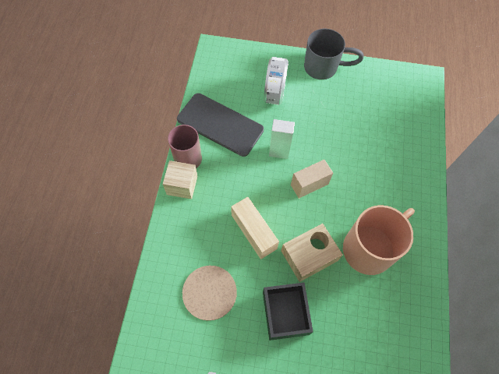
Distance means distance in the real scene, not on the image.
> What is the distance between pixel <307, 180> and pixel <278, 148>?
approx. 0.083 meters
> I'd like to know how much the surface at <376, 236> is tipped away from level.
approx. 0°
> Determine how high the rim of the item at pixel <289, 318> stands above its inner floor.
approx. 0.038 meters
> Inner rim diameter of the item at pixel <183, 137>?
approx. 0.048 meters
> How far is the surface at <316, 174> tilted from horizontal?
approx. 0°
